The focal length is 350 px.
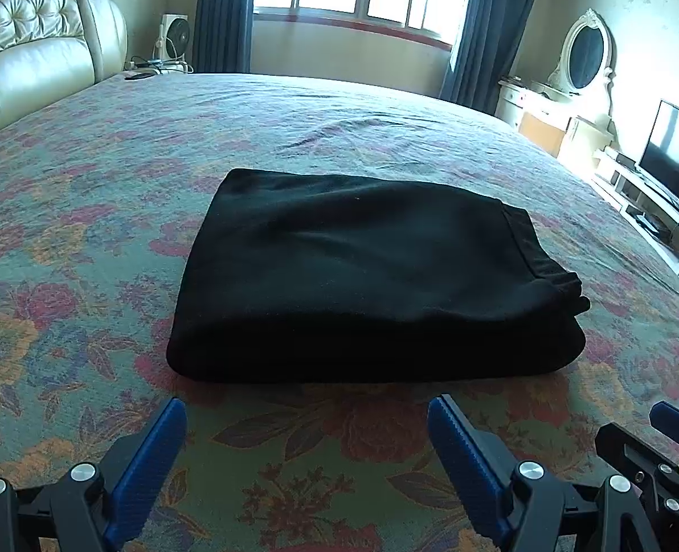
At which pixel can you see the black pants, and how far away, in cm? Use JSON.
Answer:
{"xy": [362, 266], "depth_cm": 23.0}

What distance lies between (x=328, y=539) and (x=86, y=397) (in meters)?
0.163

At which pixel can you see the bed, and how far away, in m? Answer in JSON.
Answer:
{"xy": [19, 266], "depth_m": 0.233}

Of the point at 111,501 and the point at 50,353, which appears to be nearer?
the point at 111,501

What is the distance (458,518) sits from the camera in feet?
0.492

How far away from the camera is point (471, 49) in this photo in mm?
2473

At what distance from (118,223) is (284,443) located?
285 millimetres

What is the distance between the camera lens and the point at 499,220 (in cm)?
32.3

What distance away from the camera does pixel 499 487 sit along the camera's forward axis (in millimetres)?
65

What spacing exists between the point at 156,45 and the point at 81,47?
121.0 centimetres

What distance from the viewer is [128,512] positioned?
2.16 inches

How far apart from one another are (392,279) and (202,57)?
310.3cm

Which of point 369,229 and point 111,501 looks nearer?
point 111,501

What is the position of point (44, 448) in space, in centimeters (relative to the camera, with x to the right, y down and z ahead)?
(-16.7, 9.6, 12.6)

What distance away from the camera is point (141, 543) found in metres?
0.109

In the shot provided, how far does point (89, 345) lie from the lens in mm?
191

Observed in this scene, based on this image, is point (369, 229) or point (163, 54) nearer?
point (369, 229)

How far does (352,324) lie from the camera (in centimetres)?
18.4

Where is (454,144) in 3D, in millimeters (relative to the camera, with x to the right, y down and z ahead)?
(285, -322, 779)
